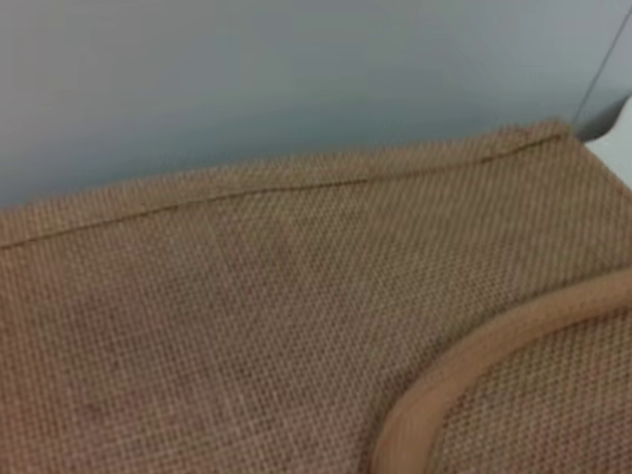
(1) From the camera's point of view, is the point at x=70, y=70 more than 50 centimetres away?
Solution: No
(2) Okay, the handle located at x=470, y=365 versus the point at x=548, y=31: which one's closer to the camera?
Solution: The handle located at x=470, y=365
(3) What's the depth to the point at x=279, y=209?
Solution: About 25.0 centimetres
